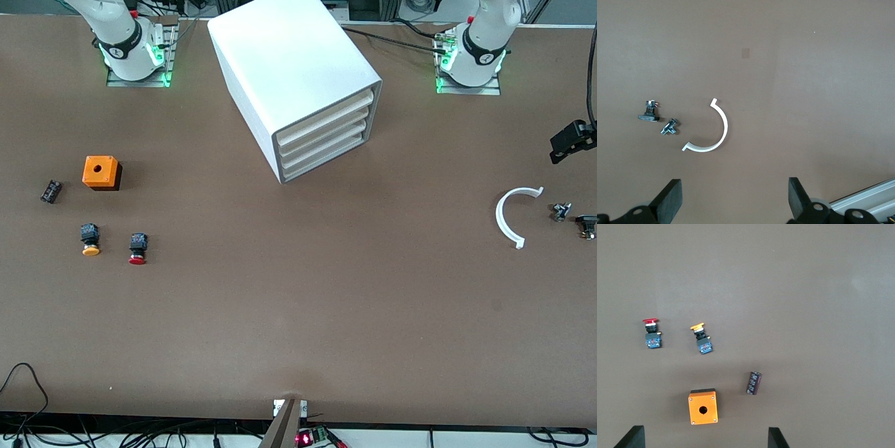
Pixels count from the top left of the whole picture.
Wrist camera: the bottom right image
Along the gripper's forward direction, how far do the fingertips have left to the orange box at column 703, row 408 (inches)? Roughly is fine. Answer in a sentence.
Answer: Projected onto the approach axis, the distance from the fingertips to the orange box at column 703, row 408 comes to 16 inches.
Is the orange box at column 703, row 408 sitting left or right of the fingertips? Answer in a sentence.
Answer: In this image, the orange box at column 703, row 408 sits on the gripper's left.
